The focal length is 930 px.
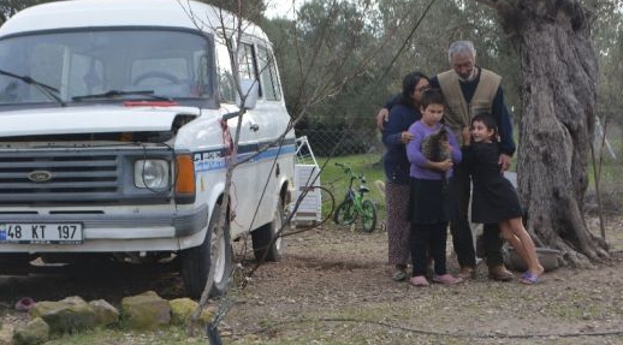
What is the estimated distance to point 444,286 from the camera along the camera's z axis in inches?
281

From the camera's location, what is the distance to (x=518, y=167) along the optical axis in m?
8.09

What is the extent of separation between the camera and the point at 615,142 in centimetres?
1485

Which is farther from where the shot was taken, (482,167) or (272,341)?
(482,167)

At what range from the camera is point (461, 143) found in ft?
23.8

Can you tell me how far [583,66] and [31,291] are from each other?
4.97 m

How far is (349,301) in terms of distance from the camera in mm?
6736

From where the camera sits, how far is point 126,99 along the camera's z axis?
6655 mm

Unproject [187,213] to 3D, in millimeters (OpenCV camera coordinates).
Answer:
(-805, 264, 6005)

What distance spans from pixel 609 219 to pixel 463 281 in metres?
5.81

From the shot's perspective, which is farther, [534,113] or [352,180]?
[352,180]

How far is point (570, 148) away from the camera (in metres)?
7.89

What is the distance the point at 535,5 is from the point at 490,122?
143cm

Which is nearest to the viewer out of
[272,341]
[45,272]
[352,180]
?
[272,341]

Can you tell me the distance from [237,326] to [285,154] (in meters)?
3.41

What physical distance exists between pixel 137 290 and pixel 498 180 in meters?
2.88

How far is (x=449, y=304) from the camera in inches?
251

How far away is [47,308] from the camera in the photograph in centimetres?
558

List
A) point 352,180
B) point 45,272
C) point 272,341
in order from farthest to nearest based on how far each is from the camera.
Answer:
point 352,180, point 45,272, point 272,341

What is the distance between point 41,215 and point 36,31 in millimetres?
1796

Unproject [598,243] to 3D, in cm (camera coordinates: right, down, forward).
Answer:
(250, 62, 816)

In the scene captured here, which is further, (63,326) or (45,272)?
(45,272)

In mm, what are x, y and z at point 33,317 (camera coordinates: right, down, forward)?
(-1681, 878, 5579)
